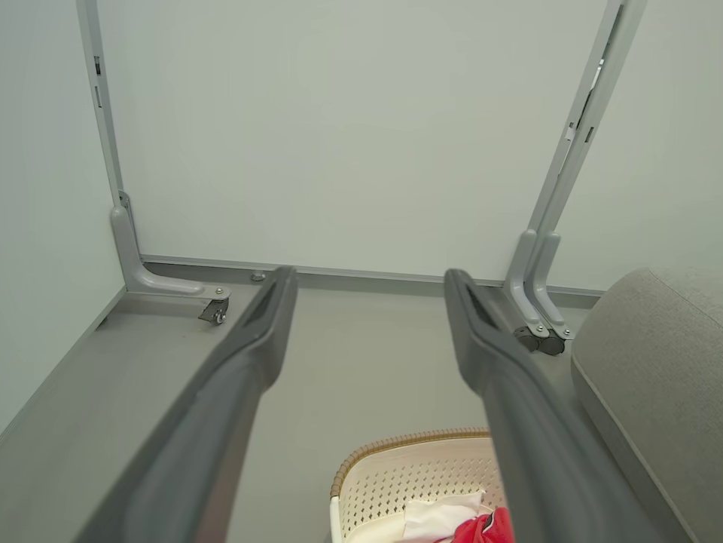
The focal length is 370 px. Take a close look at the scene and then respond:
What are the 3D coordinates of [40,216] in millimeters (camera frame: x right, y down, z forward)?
(-452, -78, 499)

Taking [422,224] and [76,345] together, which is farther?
[422,224]

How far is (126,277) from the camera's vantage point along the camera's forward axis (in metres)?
0.751

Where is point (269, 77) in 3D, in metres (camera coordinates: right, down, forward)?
(-0.178, -0.377, 0.698)

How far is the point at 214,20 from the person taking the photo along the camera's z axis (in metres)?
0.640

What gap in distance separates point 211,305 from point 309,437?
1.168ft

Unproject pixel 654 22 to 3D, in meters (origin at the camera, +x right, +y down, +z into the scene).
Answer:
(0.591, -0.502, 0.700)

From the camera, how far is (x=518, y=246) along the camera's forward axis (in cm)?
94.3

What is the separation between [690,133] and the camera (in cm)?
82.2

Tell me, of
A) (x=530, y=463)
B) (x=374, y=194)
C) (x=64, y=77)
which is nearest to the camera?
(x=530, y=463)

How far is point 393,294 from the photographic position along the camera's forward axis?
1.015m

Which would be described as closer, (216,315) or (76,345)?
(76,345)

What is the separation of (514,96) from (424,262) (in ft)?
1.384

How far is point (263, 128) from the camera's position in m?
0.747

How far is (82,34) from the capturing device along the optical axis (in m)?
0.536

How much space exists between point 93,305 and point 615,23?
3.757 ft

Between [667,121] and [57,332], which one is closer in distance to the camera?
[57,332]

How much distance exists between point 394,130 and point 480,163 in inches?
8.41

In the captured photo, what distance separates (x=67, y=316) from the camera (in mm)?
583

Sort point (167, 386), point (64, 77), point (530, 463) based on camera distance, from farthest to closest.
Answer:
point (167, 386) → point (64, 77) → point (530, 463)

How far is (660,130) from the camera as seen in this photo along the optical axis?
32.02 inches

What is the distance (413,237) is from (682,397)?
58.0cm

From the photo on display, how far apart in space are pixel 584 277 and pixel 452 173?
0.503m
